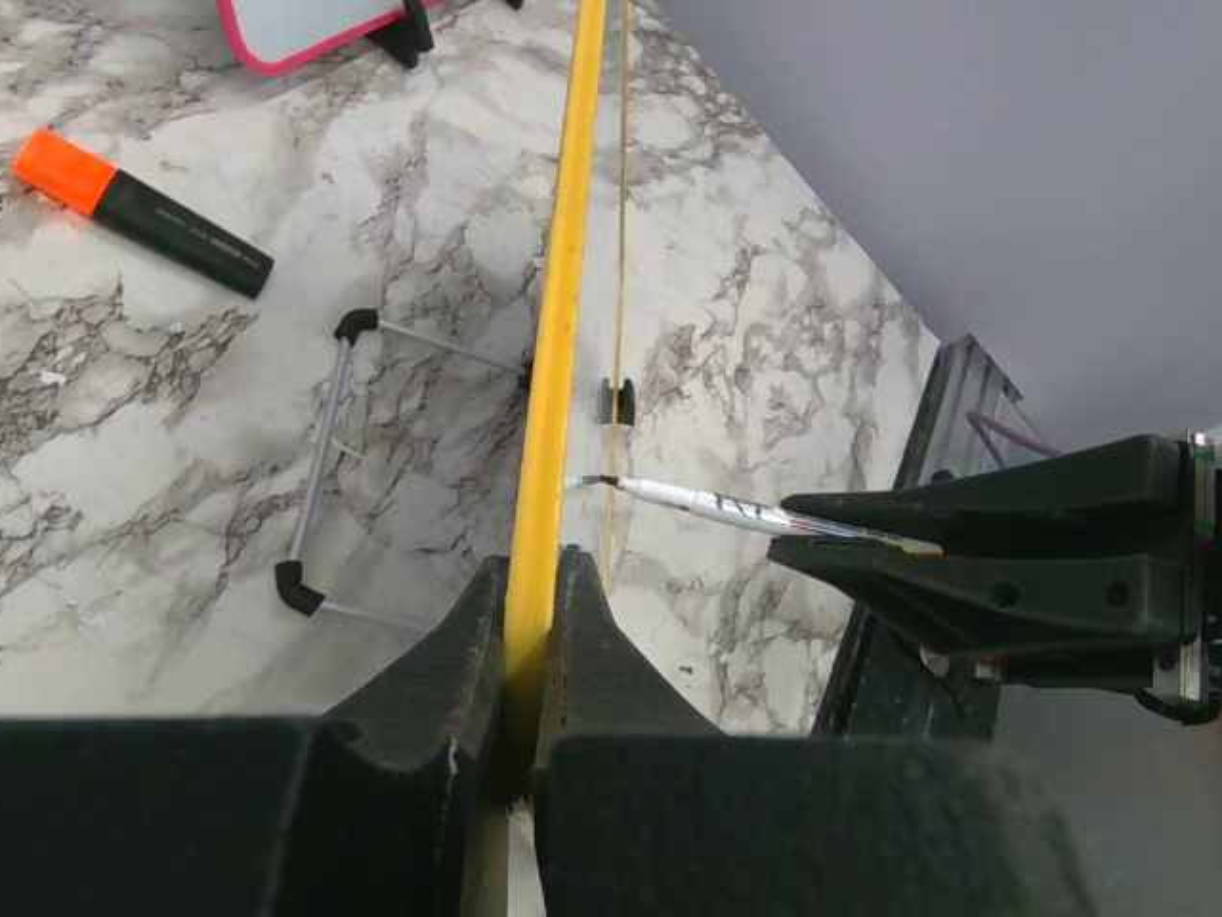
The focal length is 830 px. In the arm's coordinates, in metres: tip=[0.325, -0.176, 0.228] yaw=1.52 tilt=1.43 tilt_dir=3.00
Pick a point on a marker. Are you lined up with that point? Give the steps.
Marker: at (732, 505)
Where the gripper would land if lowered vertically: (241, 767)
Error right in the image ≈ 0.126 m
Error up in the image ≈ 0.084 m
Image right, in the arm's axes = (cos(yaw), sin(yaw)) = (cos(1.52), sin(1.52)) = (0.051, 0.999)
Image up, in the arm's axes = (-sin(yaw), cos(yaw)) = (-0.999, 0.051)
Move = error right × image right + error up × image up = 0.126 × (0.051, 0.999) + 0.084 × (-0.999, 0.051) = (-0.077, 0.130) m
Goal = tip + move = (0.325, -0.176) + (-0.077, 0.130) = (0.248, -0.046) m
Distance to move = √((-0.077)² + 0.130²) = 0.151 m
Lined up (within 0.02 m)? 0.151 ≥ 0.02, so no
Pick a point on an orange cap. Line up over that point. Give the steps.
Orange cap: at (65, 170)
Where the gripper would land if lowered vertically: (241, 767)
Error right in the image ≈ -0.120 m
Error up in the image ≈ 0.219 m
Image right, in the arm's axes = (cos(yaw), sin(yaw)) = (cos(1.52), sin(1.52)) = (0.051, 0.999)
Image up, in the arm's axes = (-sin(yaw), cos(yaw)) = (-0.999, 0.051)
Move = error right × image right + error up × image up = -0.120 × (0.051, 0.999) + 0.219 × (-0.999, 0.051) = (-0.225, -0.109) m
Goal = tip + move = (0.325, -0.176) + (-0.225, -0.109) = (0.100, -0.285) m
Distance to move = √((-0.225)² + (-0.109)²) = 0.250 m
Lined up before the move (within 0.02 m)? 0.250 ≥ 0.02, so no
